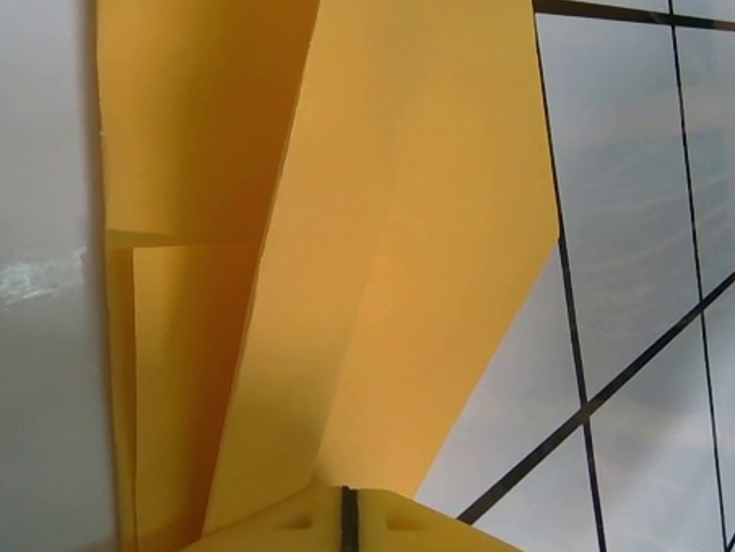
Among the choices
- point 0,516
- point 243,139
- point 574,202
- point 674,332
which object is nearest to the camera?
point 0,516

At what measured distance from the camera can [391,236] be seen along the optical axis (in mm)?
107

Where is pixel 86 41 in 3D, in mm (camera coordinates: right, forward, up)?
(-33, 73, 27)

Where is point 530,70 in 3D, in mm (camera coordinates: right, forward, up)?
(36, 145, 46)

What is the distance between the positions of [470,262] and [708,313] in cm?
15.8

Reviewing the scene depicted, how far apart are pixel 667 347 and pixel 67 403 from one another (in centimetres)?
19.1

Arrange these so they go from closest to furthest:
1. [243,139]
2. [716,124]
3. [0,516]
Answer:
[0,516]
[243,139]
[716,124]

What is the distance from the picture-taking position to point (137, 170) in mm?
76

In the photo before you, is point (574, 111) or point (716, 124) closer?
point (574, 111)

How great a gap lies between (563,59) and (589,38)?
1.8cm

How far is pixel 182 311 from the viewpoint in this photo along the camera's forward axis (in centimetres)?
8.0

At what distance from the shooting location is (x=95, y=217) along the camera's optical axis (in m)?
0.07

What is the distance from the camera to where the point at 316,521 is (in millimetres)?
79

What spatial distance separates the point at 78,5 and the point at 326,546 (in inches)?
2.68

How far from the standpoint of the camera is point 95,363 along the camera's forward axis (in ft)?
0.24

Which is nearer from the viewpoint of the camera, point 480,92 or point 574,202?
point 480,92

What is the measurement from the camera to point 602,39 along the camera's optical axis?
0.588ft

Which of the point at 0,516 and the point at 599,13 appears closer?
the point at 0,516

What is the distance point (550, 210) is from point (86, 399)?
4.45 inches

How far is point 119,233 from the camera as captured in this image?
75 mm

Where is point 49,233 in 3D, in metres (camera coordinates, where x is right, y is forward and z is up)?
(-0.035, 0.070, 0.005)

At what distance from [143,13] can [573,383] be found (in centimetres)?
12.8

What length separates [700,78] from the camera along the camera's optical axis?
0.794ft
